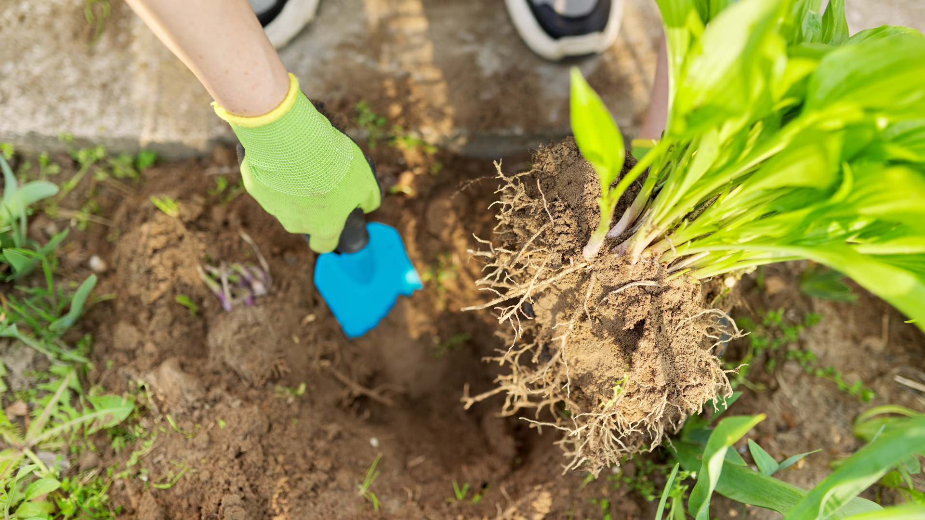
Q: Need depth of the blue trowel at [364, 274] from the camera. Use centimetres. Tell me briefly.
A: Estimated at 59.2 centimeters.
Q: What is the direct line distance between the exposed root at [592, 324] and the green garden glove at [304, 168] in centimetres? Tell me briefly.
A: Somewhere around 23.6 centimeters.
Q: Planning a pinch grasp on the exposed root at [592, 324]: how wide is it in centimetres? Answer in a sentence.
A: It measures about 18.1 centimeters.
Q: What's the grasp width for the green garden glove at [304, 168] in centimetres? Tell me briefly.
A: About 8.1 centimeters across.
